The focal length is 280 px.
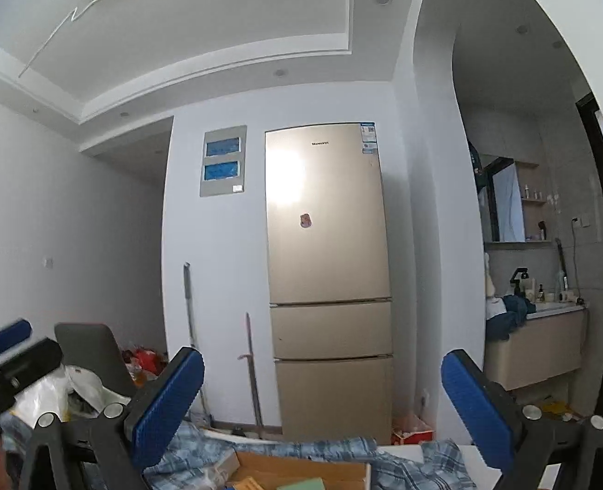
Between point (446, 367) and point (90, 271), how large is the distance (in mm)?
3144

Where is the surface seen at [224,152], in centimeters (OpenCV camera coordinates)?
(-54.1, -65.3, 186.7)

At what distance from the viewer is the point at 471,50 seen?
44.92 inches

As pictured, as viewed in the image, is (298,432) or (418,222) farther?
(418,222)

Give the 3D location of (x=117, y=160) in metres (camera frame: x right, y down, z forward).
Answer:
(-2.074, -0.986, 2.610)

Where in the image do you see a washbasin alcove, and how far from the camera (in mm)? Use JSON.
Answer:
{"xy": [533, 329], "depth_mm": 1030}

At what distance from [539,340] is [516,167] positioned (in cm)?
121.3

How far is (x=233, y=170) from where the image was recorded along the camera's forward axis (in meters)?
1.841

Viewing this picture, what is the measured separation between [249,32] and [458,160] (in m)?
1.524

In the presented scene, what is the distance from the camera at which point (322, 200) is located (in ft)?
3.988

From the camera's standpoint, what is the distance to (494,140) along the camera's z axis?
63.11 inches

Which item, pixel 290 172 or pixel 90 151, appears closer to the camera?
pixel 290 172

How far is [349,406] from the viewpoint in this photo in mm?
1097

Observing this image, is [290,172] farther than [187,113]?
No

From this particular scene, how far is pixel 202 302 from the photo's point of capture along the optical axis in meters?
1.771

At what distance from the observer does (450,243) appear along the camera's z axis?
3.912ft

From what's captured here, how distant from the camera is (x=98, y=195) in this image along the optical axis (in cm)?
248.5

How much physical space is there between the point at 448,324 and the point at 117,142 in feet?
9.991
